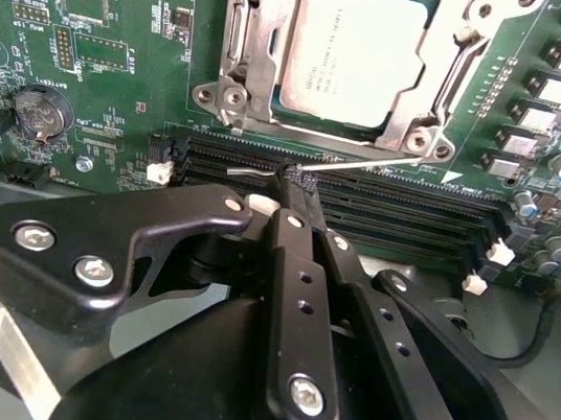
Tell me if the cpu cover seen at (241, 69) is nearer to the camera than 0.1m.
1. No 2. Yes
1. No
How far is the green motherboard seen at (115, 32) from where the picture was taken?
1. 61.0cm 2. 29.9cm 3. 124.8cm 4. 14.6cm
4. 14.6cm
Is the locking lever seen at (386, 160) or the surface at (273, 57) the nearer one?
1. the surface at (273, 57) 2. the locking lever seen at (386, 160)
1. the surface at (273, 57)
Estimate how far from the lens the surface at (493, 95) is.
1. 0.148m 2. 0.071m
1. 0.148m
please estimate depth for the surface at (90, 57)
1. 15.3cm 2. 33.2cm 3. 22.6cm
1. 15.3cm
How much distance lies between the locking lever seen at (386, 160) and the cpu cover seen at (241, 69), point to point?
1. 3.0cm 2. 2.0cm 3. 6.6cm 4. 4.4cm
3. 6.6cm
